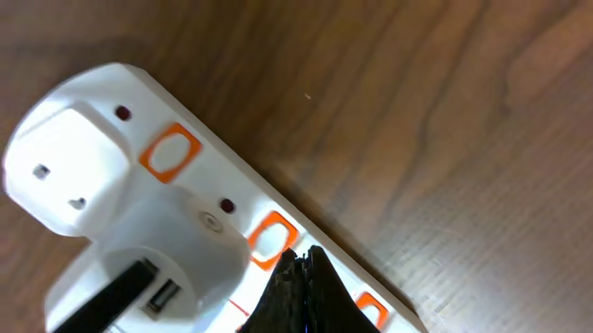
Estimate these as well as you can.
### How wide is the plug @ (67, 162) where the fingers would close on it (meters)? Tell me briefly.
About 0.049 meters, judging by the image.

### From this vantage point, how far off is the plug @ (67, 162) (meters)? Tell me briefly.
Close to 0.115 meters.

